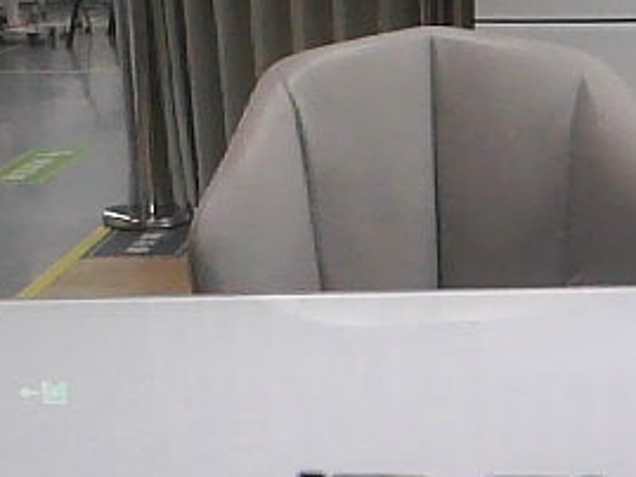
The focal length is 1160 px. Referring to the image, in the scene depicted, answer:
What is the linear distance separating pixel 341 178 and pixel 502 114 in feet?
0.572

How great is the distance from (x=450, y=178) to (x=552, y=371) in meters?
0.479

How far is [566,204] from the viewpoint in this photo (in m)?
1.129

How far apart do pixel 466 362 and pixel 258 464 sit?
0.598 feet

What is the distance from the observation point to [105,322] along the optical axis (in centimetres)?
86.8

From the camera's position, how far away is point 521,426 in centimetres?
64.6

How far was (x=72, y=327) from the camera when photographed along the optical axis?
860 millimetres

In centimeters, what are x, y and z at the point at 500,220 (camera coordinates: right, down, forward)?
(18.3, -1.8, 115.5)

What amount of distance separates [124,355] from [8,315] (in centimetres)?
14.0

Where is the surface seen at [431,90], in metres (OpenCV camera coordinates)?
(0.116, -0.151, 1.186)

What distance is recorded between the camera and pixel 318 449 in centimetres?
63.5

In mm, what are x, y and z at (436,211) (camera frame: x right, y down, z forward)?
(121, -28, 1181)

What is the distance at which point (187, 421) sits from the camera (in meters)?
0.686

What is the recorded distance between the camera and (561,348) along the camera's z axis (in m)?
0.759

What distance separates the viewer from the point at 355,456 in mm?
622

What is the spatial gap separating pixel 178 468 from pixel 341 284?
0.536m

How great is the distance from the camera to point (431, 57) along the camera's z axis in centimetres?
119.1

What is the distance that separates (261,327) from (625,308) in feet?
0.870
